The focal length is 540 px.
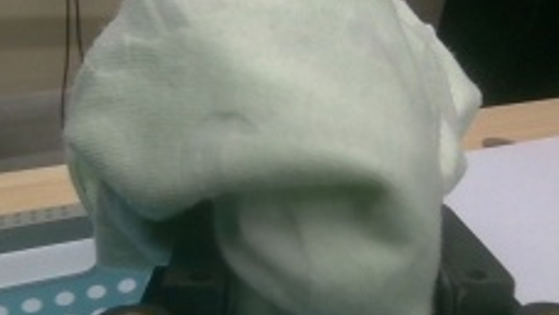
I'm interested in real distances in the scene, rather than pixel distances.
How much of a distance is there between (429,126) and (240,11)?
0.109ft

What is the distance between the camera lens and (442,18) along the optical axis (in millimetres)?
1507

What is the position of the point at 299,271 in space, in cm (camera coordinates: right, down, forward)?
(0.3, 1.6, 7.5)

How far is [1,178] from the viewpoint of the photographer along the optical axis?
414 millimetres

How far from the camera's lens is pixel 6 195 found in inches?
15.50

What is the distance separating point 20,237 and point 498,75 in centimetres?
145.8

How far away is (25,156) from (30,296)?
4.720 feet

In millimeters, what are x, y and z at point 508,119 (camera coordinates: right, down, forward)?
(268, -43, 640)

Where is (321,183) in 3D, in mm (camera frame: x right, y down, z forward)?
(6, 4, 73)

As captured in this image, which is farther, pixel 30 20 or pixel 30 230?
pixel 30 20

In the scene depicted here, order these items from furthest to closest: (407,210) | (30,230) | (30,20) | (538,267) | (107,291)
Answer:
1. (30,20)
2. (538,267)
3. (107,291)
4. (30,230)
5. (407,210)

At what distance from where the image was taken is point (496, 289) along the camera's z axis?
74 mm

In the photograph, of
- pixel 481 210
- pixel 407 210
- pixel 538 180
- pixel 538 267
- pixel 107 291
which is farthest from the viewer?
pixel 538 180

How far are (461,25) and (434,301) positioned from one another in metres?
1.533

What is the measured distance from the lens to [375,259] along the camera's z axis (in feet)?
0.242

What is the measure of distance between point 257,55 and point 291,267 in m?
0.030

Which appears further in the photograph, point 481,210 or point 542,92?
point 542,92

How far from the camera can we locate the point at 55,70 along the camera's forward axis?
52.74 inches

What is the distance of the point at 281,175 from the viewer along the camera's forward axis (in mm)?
73

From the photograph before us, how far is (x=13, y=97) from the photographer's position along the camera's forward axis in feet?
5.893

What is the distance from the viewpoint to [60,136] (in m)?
1.640

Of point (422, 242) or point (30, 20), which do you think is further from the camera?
point (30, 20)
